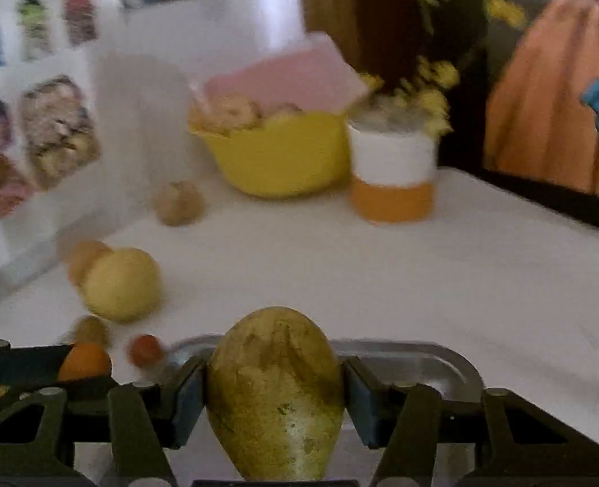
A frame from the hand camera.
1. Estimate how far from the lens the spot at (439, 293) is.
Roughly 31.1 cm.
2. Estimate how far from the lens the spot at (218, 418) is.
Roughly 11.7 cm.
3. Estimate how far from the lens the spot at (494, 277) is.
Roughly 31.8 cm.
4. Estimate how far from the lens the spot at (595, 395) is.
Roughly 20.4 cm.
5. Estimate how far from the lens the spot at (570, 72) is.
Roughly 51.5 cm.
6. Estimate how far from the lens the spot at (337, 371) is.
Roughly 12.5 cm.
